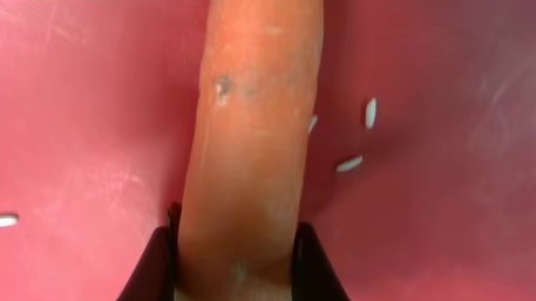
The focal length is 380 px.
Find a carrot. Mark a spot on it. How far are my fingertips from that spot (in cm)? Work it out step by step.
Where the fingertips would meet: at (232, 247), depth ≈ 9.5 cm
Carrot: at (263, 47), depth ≈ 7.0 cm
Ahead = object depth - fingertip depth = 7.0 - 9.5 = -2.5 cm
Right of the fingertips ≈ 0.6 cm
Down from the fingertips ≈ -4.6 cm
Distance = √(ahead² + right² + down²) = √((-2.5)² + 0.6² + (-4.6)²) = 5.3 cm
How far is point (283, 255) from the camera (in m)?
0.079
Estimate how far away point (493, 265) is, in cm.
12.0
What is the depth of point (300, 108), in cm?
7.5
